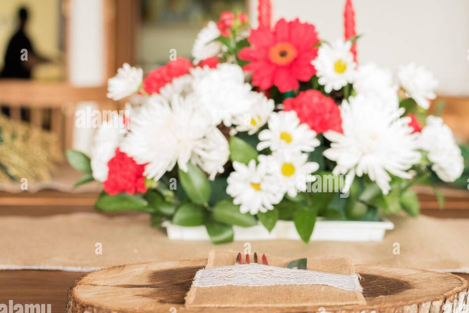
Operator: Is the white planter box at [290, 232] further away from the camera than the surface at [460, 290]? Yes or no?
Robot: Yes.
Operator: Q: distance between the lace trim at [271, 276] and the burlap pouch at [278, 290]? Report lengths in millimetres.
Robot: 34 millimetres.
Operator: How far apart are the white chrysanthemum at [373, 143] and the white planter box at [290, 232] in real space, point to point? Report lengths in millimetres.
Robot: 159 millimetres.
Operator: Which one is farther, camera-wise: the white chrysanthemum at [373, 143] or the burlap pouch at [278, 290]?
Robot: The white chrysanthemum.
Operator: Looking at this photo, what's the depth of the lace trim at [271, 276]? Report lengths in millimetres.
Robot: 930 millimetres.
